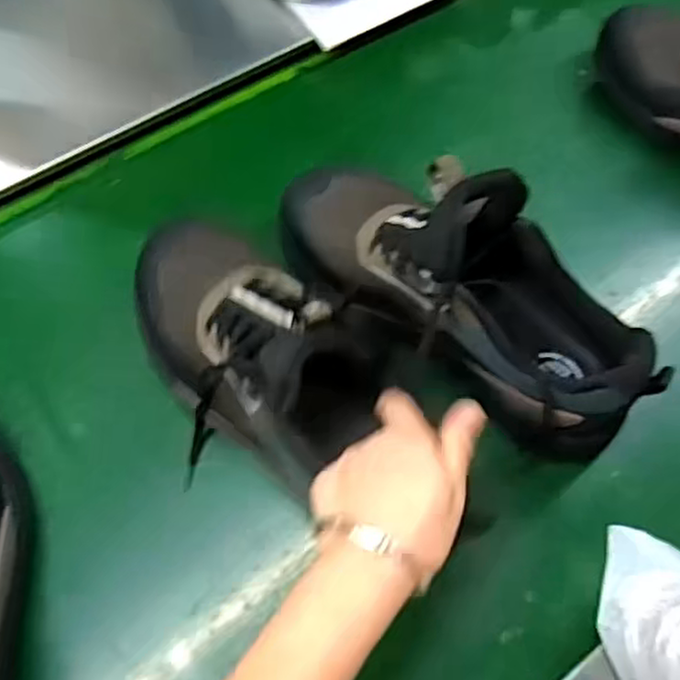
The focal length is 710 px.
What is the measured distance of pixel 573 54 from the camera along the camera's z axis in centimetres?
73.0

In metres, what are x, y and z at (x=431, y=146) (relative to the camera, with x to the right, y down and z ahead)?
(0.091, -0.190, 0.671)

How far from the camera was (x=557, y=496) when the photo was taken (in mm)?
551

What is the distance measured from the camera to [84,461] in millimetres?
571

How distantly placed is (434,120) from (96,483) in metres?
0.444

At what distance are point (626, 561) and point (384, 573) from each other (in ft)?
0.689

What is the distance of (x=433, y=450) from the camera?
1.343ft

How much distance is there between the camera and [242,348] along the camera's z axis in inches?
18.44

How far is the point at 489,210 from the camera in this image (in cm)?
47.0

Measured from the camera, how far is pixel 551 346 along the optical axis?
54.7 centimetres

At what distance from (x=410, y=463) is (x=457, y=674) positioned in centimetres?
19.8

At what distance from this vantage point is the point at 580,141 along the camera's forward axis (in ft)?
2.265

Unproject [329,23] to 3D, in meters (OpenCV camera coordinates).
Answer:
(-0.008, -0.316, 0.686)

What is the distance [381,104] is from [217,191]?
18.1 centimetres

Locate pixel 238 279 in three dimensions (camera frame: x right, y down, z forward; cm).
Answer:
(-7.0, -4.6, 51.6)

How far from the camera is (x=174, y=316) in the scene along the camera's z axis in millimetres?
528
